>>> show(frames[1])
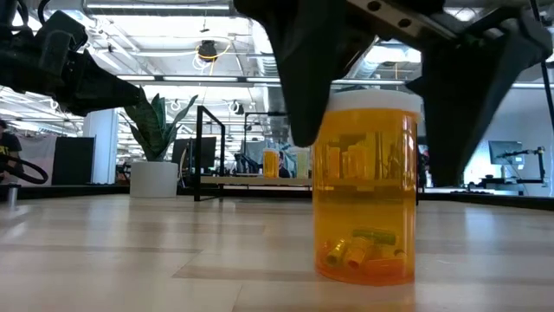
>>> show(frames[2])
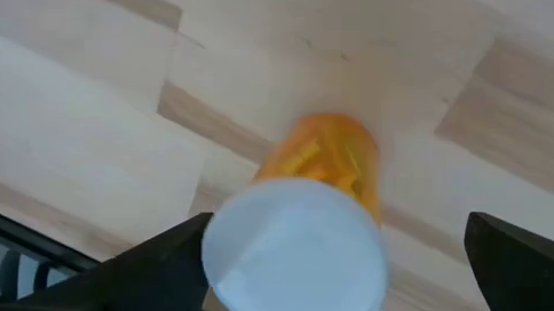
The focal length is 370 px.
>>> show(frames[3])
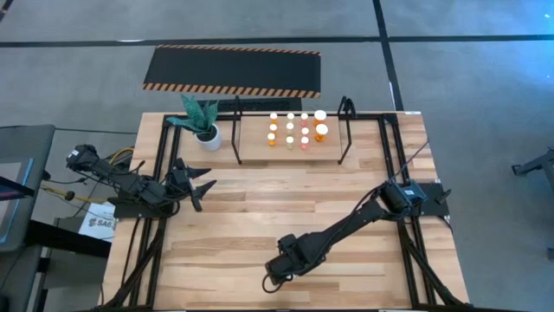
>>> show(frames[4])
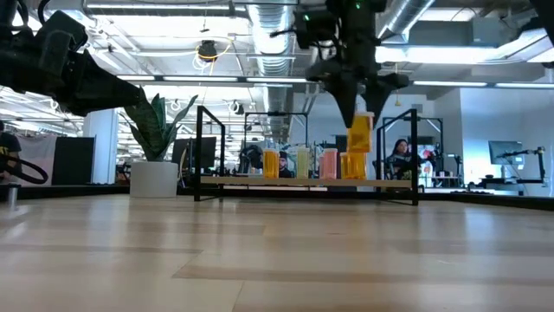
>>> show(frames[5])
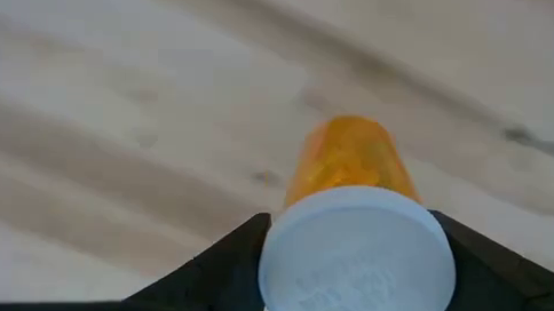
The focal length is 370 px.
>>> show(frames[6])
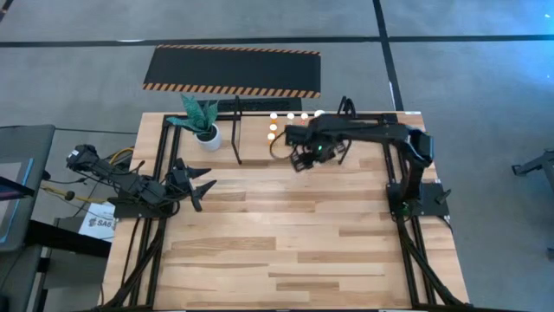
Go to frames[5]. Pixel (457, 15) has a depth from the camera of 21.3 cm.
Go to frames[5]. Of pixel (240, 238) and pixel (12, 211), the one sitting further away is pixel (12, 211).
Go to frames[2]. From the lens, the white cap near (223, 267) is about 9.2 cm away.
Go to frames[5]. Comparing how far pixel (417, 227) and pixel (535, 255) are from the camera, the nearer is pixel (417, 227).
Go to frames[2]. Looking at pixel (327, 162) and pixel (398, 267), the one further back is pixel (398, 267).
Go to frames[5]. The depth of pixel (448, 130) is 23.0 cm.
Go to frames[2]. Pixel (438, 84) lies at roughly 12.2 cm from the camera.
